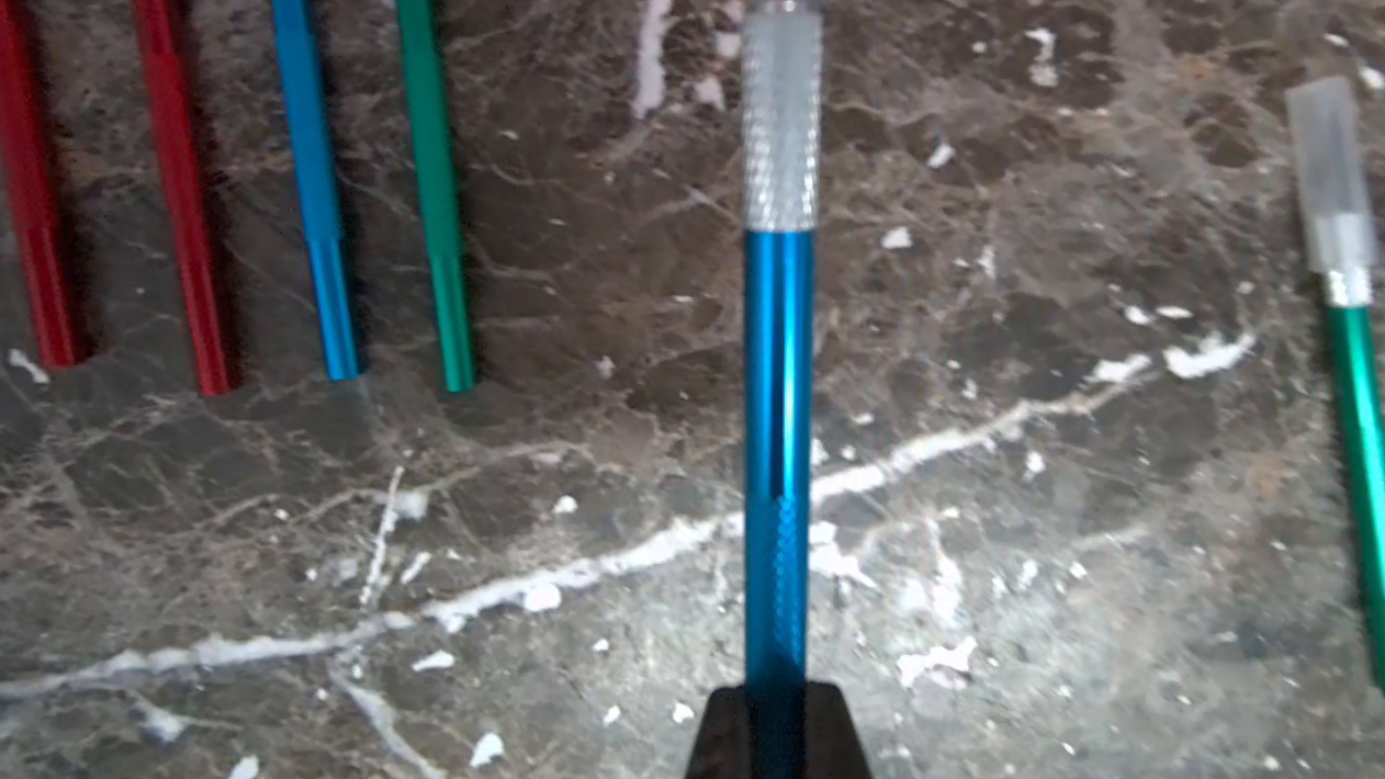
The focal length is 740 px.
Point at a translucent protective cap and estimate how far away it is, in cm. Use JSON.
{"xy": [1324, 103], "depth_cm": 16.6}
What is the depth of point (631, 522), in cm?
17.0
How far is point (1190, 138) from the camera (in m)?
0.172
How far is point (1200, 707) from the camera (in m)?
0.182
